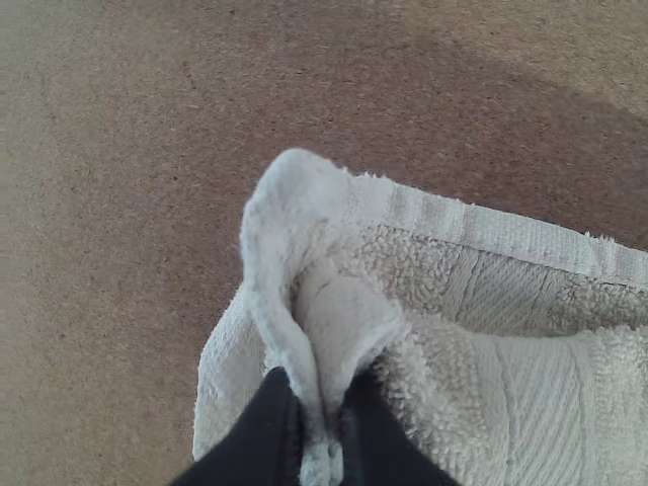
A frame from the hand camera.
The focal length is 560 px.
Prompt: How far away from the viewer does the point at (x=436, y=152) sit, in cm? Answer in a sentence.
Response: I'd say 17.0 cm.

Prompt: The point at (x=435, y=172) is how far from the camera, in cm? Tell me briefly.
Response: 17.0 cm, roughly.

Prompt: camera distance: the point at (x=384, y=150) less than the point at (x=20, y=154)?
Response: yep

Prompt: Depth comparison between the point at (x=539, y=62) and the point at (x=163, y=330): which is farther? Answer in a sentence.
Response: The point at (x=163, y=330) is more distant.

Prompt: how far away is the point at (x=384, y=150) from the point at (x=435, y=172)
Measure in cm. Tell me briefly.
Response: Just about 1.8 cm.

